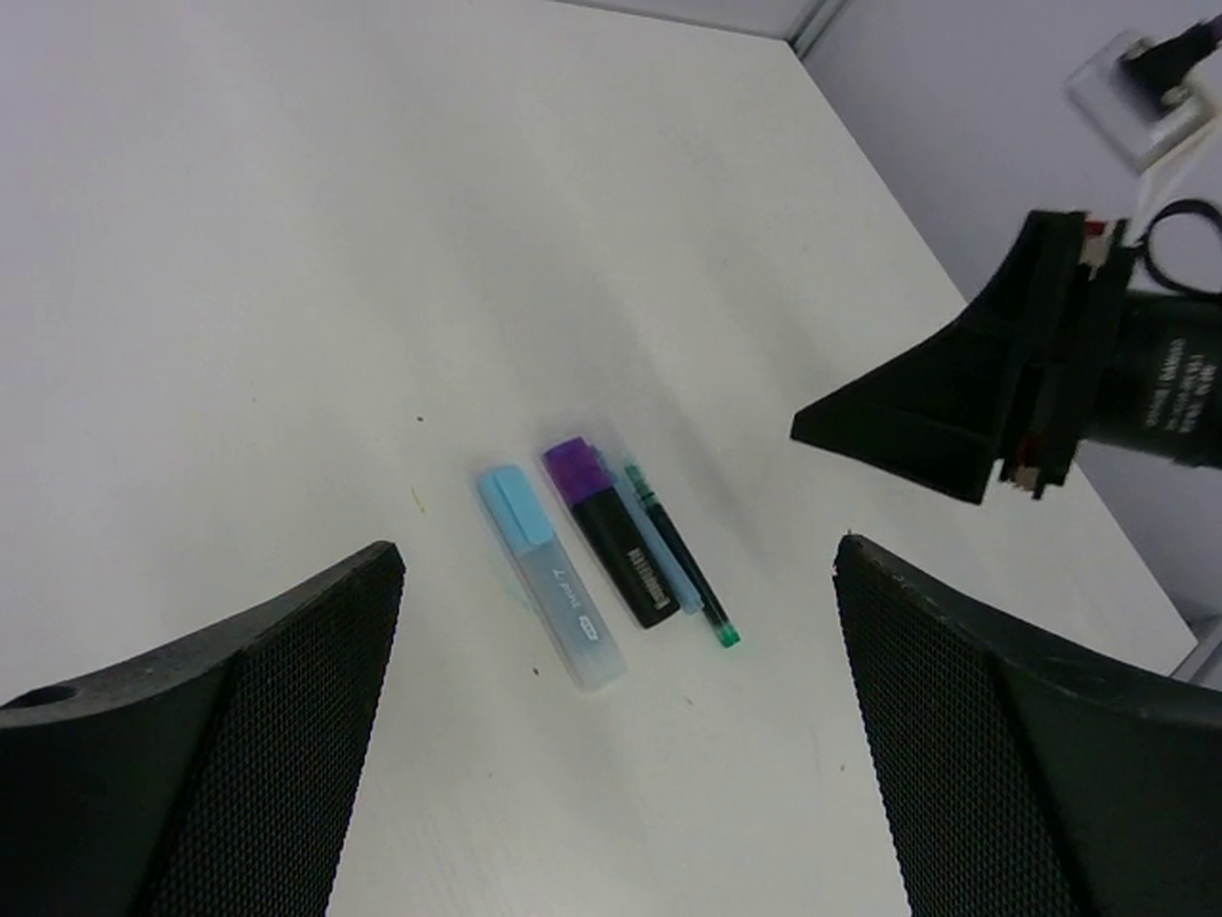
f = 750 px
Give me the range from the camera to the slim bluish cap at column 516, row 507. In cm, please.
About 36.3cm
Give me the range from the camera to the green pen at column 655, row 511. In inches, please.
About 16.1in
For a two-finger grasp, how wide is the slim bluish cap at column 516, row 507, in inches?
About 0.9in
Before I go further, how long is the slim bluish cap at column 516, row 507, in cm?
About 4.3cm
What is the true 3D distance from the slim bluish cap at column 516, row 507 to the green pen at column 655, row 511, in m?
About 0.084m
